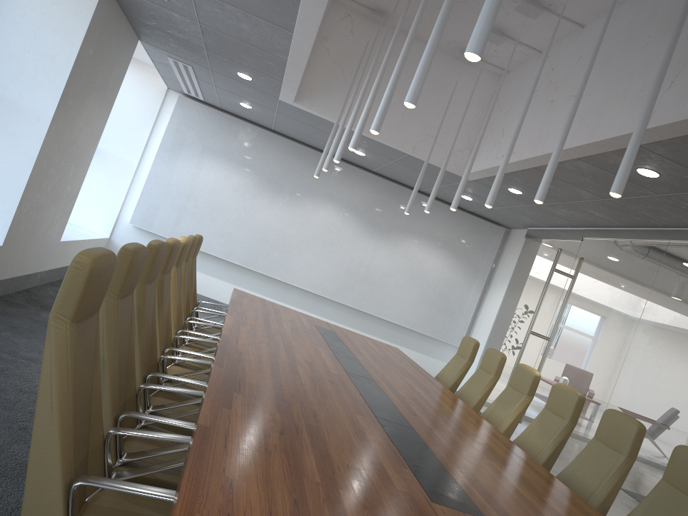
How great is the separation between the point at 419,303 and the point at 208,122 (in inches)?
203

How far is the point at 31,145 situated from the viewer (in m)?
6.49

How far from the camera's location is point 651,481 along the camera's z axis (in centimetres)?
645

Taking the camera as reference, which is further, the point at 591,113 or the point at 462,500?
the point at 591,113

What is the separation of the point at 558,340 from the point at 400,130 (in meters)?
3.80

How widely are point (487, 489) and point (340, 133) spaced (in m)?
5.06

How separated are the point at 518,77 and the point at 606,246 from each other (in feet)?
8.78

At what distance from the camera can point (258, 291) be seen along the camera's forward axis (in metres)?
11.9

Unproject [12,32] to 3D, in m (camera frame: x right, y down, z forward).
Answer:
(-3.35, -2.28, 6.41)

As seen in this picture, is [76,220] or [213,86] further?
[76,220]

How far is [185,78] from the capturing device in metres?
9.84

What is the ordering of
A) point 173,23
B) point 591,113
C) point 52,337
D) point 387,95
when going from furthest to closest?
1. point 173,23
2. point 591,113
3. point 387,95
4. point 52,337

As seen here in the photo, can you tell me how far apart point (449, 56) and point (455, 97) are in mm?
582

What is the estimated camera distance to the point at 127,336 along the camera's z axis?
329 cm

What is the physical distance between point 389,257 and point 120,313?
30.0 ft

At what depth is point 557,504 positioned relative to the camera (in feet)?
11.1

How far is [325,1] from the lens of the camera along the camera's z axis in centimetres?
480

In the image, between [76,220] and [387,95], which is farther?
[76,220]

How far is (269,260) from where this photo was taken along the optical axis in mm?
11669

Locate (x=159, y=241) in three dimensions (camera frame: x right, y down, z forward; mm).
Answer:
(-1145, -102, 3938)

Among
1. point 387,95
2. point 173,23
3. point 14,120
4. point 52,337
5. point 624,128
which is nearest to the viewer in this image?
point 52,337

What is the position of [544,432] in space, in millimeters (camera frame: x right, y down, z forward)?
(1680, 1456, 5281)

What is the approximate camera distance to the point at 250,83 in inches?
336
